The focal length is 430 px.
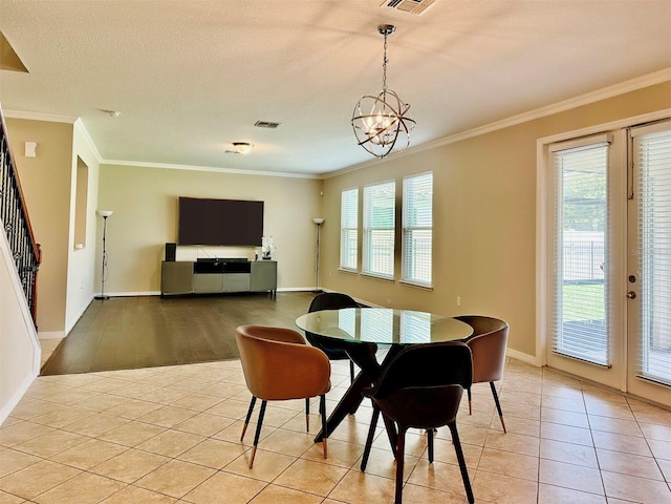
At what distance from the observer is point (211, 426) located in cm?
280

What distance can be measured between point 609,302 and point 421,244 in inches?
113

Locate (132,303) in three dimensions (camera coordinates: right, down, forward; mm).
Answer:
(-3499, 895, 7445)

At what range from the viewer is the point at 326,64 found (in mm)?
3342

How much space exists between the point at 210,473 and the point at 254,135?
14.9 ft

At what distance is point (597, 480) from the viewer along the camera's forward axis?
2.23 m

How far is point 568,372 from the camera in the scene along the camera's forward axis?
4.01 m

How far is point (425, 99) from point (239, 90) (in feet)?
5.73

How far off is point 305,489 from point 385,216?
5.48m

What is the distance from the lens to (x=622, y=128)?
140 inches

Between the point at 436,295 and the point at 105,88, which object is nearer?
the point at 105,88

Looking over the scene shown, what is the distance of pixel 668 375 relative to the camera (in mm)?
3207

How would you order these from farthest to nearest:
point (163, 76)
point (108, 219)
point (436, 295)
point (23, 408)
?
point (108, 219), point (436, 295), point (163, 76), point (23, 408)

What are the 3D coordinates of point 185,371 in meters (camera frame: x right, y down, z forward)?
(-1.38, 1.09, 3.96)

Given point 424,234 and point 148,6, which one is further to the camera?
point 424,234

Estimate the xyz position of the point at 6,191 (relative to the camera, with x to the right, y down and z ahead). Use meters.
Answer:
(-2.54, -0.47, 3.34)

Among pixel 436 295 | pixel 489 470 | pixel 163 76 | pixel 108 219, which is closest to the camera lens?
pixel 489 470

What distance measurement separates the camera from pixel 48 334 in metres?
4.94

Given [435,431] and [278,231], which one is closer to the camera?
[435,431]

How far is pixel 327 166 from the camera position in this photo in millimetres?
8242

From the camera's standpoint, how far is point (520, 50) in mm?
3002

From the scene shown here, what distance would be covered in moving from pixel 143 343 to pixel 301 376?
10.5 ft

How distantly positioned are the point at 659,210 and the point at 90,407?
14.6 feet
